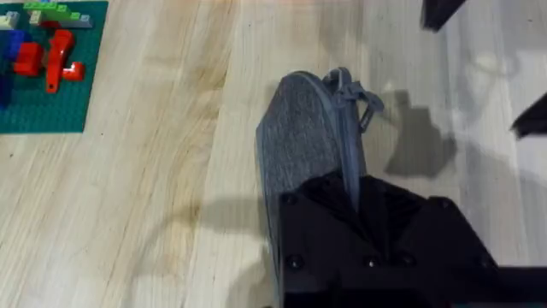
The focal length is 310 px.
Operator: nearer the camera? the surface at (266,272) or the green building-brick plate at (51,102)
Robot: surface at (266,272)
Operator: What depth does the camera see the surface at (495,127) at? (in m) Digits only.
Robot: 0.295
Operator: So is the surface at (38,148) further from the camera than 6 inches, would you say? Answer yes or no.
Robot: Yes.
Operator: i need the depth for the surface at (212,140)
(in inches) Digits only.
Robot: 11.8
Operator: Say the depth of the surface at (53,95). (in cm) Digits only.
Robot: 31.4
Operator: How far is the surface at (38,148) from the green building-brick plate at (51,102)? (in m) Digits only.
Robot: 0.048
